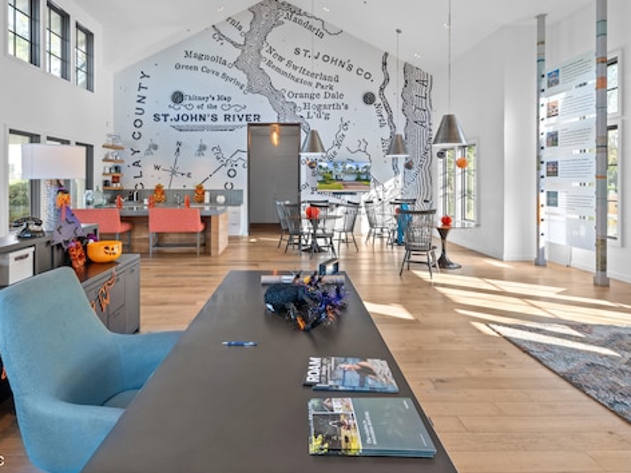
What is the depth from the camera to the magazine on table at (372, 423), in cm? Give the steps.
Opposite edges: (308, 425), (426, 427)
Actual size across the view ~ 25.3 cm
Size in pixels = sqrt((426 - 308)**2 + (427 - 425)**2) = 118 px
Focal length ~ 480 px
Depth = focal length * actual size / size in pixels = 480 * 25.3 / 118 = 102.9 cm
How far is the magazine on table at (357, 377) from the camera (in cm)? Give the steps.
Opposite edges: (305, 374), (394, 378)
Actual size across the view ~ 24.3 cm
Size in pixels = sqrt((394 - 305)**2 + (378 - 374)**2) = 89 px
Depth = focal length * actual size / size in pixels = 480 * 24.3 / 89 = 131.1 cm
